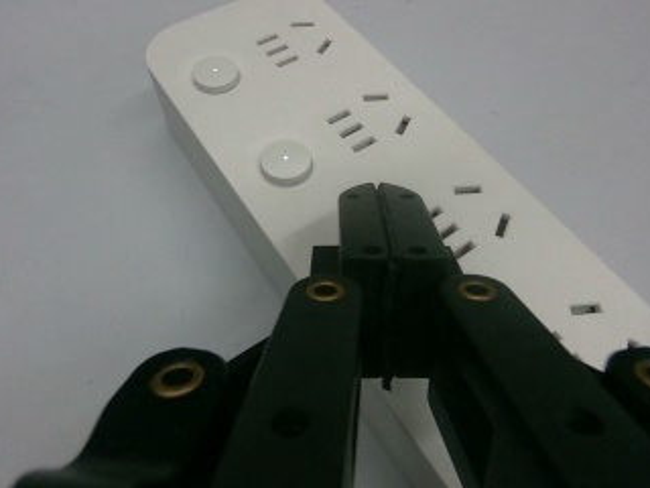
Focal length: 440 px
Q1. The surface at <220, 88> is how far from the camera in m? Round it. Number only.
A1. 0.14

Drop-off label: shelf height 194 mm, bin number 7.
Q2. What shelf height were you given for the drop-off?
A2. The shelf height given is 194 mm.

Q3. which of the surface at <569, 322> and the white power strip at <393, 153> does the camera see from farther away
A3. white power strip at <393, 153>

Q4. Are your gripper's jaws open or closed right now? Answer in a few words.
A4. They are closed.

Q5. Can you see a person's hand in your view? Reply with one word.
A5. No

Q6. How much depth separates the surface at <539, 238> from the surface at <169, 169> in m? Round it. Number only.
A6. 0.05

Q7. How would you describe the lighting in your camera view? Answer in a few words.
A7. Rather dim and greyish.

